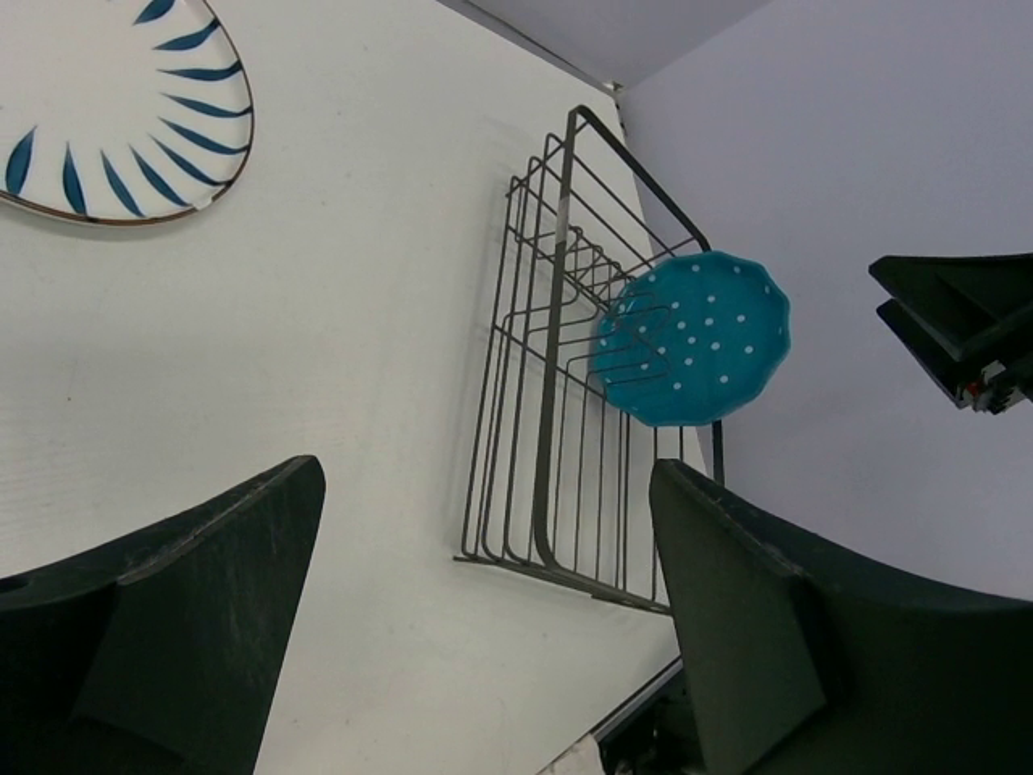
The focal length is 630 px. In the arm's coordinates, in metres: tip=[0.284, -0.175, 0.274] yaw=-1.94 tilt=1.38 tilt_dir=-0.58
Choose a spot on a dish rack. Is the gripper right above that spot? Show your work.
Dish rack: at (546, 472)
Spot straight below the gripper: (115, 565)
Offset right in the image ~ 0.213 m
Offset up in the image ~ 0.076 m
Image right, in the arm's axes = (cos(yaw), sin(yaw)) = (cos(-1.94), sin(-1.94)) = (-0.361, -0.933)
Image up, in the arm's axes = (-sin(yaw), cos(yaw)) = (0.933, -0.361)
Move = offset right * image right + offset up * image up = 0.213 * (-0.361, -0.933) + 0.076 * (0.933, -0.361) = (-0.006, -0.226) m
Target = tip + move = (0.284, -0.175) + (-0.006, -0.226) = (0.278, -0.401) m
Distance to move = sqrt((-0.006)**2 + (-0.226)**2) = 0.226 m
Lined up (within 0.02 m)? 0.226 >= 0.02, so no
